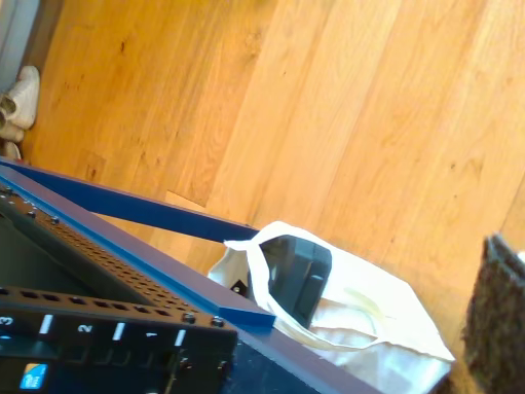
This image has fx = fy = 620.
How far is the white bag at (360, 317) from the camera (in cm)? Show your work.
Physical size ≈ 38.7 cm
Edge pixels: (232, 240), (448, 370)
Size in pixels = √((448 - 232)² + (370 - 240)²) = 252 px
Distance = focal length · physical size / size in pixels = 620 · 38.7 / 252 = 95.2 cm
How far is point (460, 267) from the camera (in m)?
1.03
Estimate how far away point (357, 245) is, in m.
1.18
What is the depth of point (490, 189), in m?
1.02
